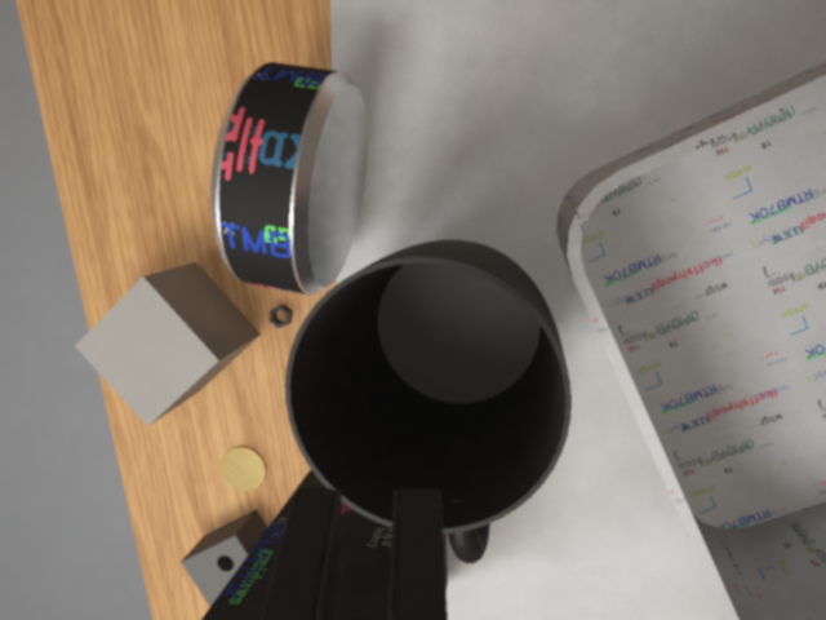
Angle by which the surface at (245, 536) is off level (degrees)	89
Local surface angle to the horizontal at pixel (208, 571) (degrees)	0
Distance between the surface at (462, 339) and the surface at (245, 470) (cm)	13
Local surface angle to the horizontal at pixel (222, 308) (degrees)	90
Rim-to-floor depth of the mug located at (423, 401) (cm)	10
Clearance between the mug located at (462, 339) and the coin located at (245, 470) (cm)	8
